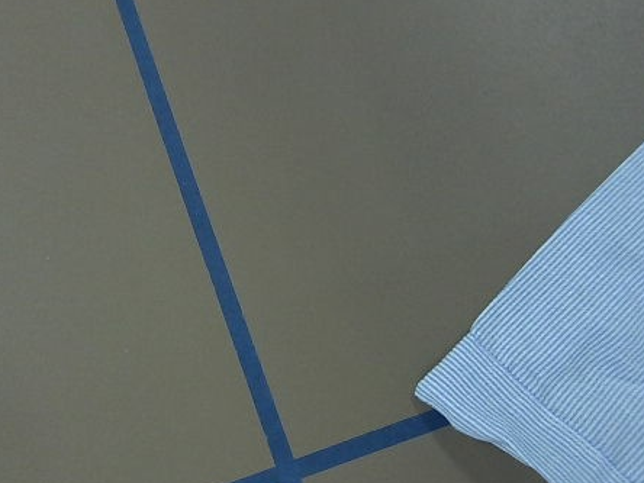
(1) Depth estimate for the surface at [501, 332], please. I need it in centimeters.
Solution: The camera is 34.7 centimeters from the surface at [501, 332].
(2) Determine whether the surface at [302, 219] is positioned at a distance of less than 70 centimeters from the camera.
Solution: Yep
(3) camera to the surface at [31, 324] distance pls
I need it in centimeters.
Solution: Somewhere near 35.3 centimeters.
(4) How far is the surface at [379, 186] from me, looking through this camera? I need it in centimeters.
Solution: 37.1 centimeters.
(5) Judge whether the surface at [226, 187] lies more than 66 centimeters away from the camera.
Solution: Nope
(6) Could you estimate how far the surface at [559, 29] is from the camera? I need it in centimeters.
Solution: 39.3 centimeters or so.
